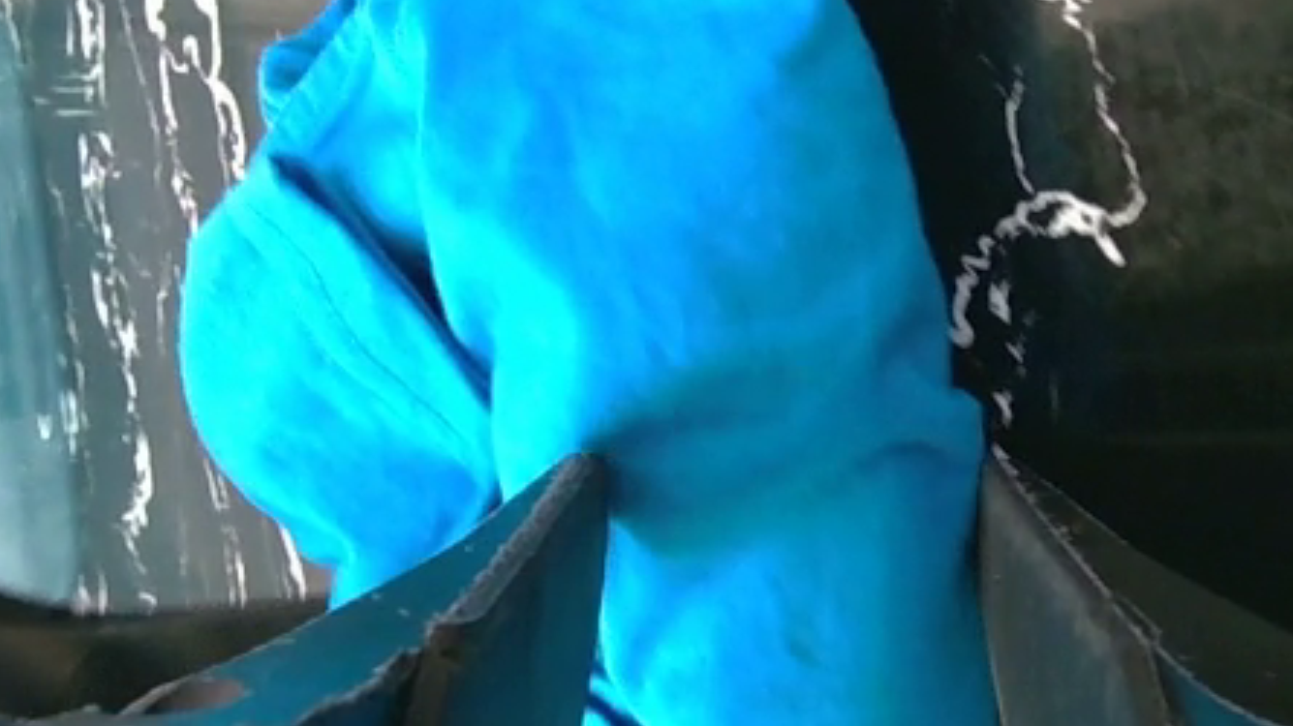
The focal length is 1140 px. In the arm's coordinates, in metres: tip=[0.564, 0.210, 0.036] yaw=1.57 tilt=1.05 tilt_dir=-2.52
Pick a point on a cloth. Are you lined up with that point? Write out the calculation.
Cloth: at (573, 196)
Where the gripper would land if it went straight down: (788, 480)
Gap right in the picture ≈ -0.015 m
Gap up in the picture ≈ 0.037 m
Picture right, in the arm's axes = (cos(yaw), sin(yaw)) = (cos(1.57), sin(1.57)) = (0.001, 1.000)
Picture up, in the arm's axes = (-sin(yaw), cos(yaw)) = (-1.000, 0.001)
Move = gap right · picture right + gap up · picture up = -0.015 · (0.001, 1.000) + 0.037 · (-1.000, 0.001) = (-0.037, -0.015) m
Target = tip + move = (0.564, 0.210) + (-0.037, -0.015) = (0.527, 0.195) m
Distance to move = √((-0.037)² + (-0.015)²) = 0.040 m
Lined up (within 0.02 m)? 0.040 ≥ 0.02, so no
